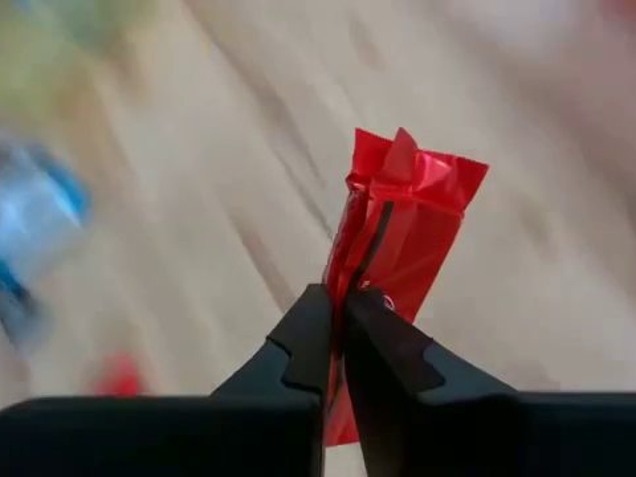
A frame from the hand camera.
[request] In three-dimensional space, how far apart are the spot at (x=379, y=443) and the spot at (x=570, y=376)?
A: 28 centimetres B: 54 centimetres C: 106 centimetres D: 14 centimetres
[reply] D
[request] In three-dimensional space, how far apart are the spot at (x=135, y=281) and the spot at (x=12, y=346)?
A: 6 centimetres B: 11 centimetres
[reply] B
[request] In three-dimensional space, how far apart are the spot at (x=561, y=251) and the spot at (x=150, y=206)?
A: 23 centimetres B: 6 centimetres C: 12 centimetres
[reply] A
[request] Between the spot at (x=150, y=206) and the spot at (x=561, y=251), what's closest to the camera?
A: the spot at (x=561, y=251) B: the spot at (x=150, y=206)
[reply] A
[request] Does the spot at (x=12, y=346) fall at a range of less than 39 centimetres from the camera?
A: No B: Yes
[reply] B
